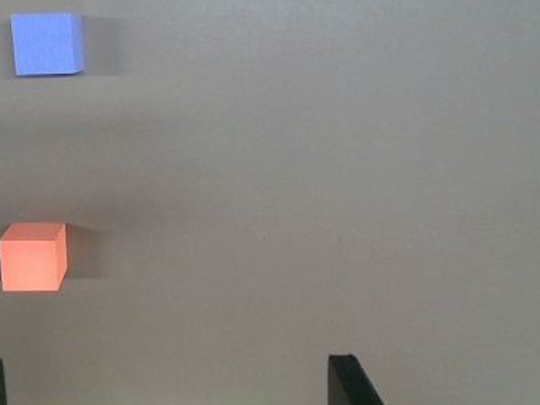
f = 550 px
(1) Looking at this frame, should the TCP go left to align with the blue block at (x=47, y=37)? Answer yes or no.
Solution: yes
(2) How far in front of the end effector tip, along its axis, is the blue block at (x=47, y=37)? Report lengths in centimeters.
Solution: 40.3
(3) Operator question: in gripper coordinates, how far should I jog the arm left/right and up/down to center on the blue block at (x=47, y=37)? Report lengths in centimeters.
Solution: left 14.1; up 14.3
